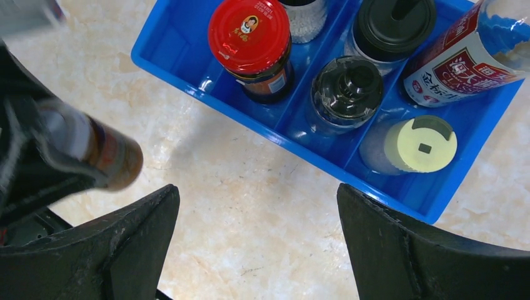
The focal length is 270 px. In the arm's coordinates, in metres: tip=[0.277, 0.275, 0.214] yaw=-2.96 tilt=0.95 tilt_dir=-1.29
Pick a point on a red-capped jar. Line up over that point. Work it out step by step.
Red-capped jar: pixel (249, 34)
Where the gripper would land: (281, 179)
Offset right in the image ≈ -0.015 m
Offset up in the image ≈ 0.117 m
Image right, in the arm's axes = (cos(yaw), sin(yaw)) = (cos(-2.96), sin(-2.96)) = (-0.984, -0.181)
Image up, in the arm's axes = (-sin(yaw), cos(yaw)) = (0.181, -0.984)
Move = offset right * image right + offset up * image up = -0.015 * (-0.984, -0.181) + 0.117 * (0.181, -0.984) = (0.036, -0.112) m
New position = tip + move = (0.277, 0.275) + (0.036, -0.112) = (0.313, 0.163) m
Distance to move = sqrt(0.036^2 + (-0.112)^2) = 0.118 m
Lined up before the move (within 0.02 m)? 0.118 >= 0.02, so no
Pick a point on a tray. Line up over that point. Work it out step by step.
Tray: pixel (172, 53)
Where the gripper would land: (281, 179)
Offset right in the image ≈ -0.133 m
Offset up in the image ≈ 0.157 m
Image right, in the arm's axes = (cos(yaw), sin(yaw)) = (cos(-2.96), sin(-2.96)) = (-0.984, -0.181)
Image up, in the arm's axes = (-sin(yaw), cos(yaw)) = (0.181, -0.984)
Move = offset right * image right + offset up * image up = -0.133 * (-0.984, -0.181) + 0.157 * (0.181, -0.984) = (0.159, -0.130) m
New position = tip + move = (0.277, 0.275) + (0.159, -0.130) = (0.436, 0.145) m
Distance to move = sqrt(0.159^2 + (-0.130)^2) = 0.205 m
Lined up before the move (within 0.02 m)? 0.205 >= 0.02, so no
